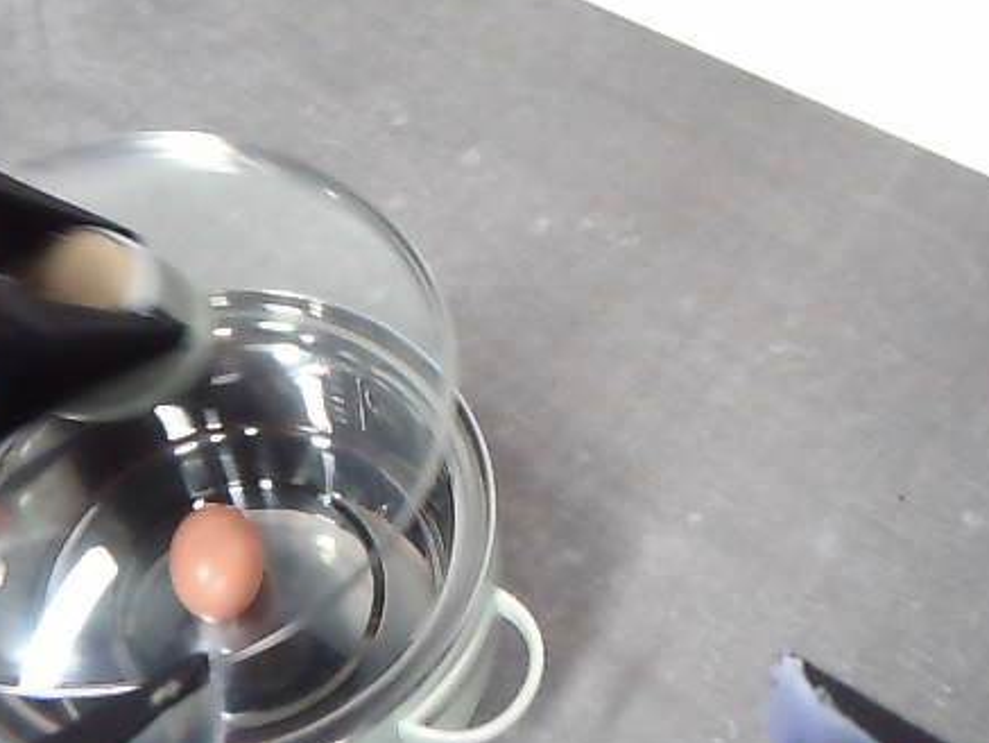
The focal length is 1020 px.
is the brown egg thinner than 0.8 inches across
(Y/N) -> N
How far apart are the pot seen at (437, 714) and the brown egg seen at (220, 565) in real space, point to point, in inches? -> around 4.9 inches
